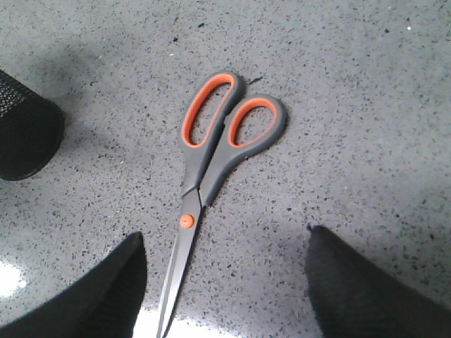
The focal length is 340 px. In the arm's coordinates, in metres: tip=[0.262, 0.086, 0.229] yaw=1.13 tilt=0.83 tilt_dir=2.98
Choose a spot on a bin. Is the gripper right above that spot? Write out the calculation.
Bin: pixel (25, 134)
Spot straight below the gripper: (284, 283)
Offset right in the picture: about -0.201 m
Offset up in the picture: about 0.129 m
Picture right, in the arm's axes = (cos(yaw), sin(yaw)) = (cos(1.13), sin(1.13)) = (0.427, 0.904)
Picture up, in the arm's axes = (-sin(yaw), cos(yaw)) = (-0.904, 0.427)
Move = offset right * picture right + offset up * picture up = -0.201 * (0.427, 0.904) + 0.129 * (-0.904, 0.427) = (-0.202, -0.127) m
Goal = tip + move = (0.262, 0.086) + (-0.202, -0.127) = (0.060, -0.041) m
Length of the move = sqrt((-0.202)^2 + (-0.127)^2) = 0.239 m
Lined up (within 0.02 m)? 0.239 >= 0.02, so no
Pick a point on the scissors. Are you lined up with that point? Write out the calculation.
Scissors: pixel (204, 183)
Spot straight below the gripper: (284, 283)
Offset right in the picture: about -0.049 m
Offset up in the picture: about 0.070 m
Picture right, in the arm's axes = (cos(yaw), sin(yaw)) = (cos(1.13), sin(1.13)) = (0.427, 0.904)
Picture up, in the arm's axes = (-sin(yaw), cos(yaw)) = (-0.904, 0.427)
Move = offset right * picture right + offset up * picture up = -0.049 * (0.427, 0.904) + 0.070 * (-0.904, 0.427) = (-0.084, -0.014) m
Goal = tip + move = (0.262, 0.086) + (-0.084, -0.014) = (0.178, 0.072) m
Length of the move = sqrt((-0.084)^2 + (-0.014)^2) = 0.085 m
Lined up (within 0.02 m)? 0.085 >= 0.02, so no
